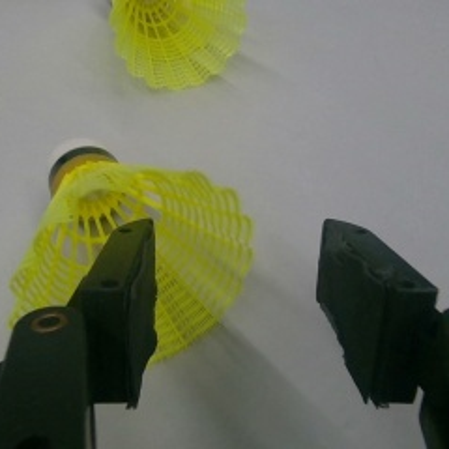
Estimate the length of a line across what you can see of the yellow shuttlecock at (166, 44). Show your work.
Actual size: about 6.2 cm
Edges: (116, 44), (238, 44)
Apparent size = 238 - 116 = 122 px
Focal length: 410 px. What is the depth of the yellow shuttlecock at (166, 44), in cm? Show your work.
Distance from the camera = focal length * actual size / apparent size = 410 * 6.2 / 122 = 20.8 cm
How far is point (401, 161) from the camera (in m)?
0.18
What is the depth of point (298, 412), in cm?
11.7
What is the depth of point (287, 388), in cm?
12.1
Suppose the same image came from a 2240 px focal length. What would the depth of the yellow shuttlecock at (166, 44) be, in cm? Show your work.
Distance from the camera = focal length * actual size / apparent size = 2240 * 6.2 / 122 = 113.8 cm
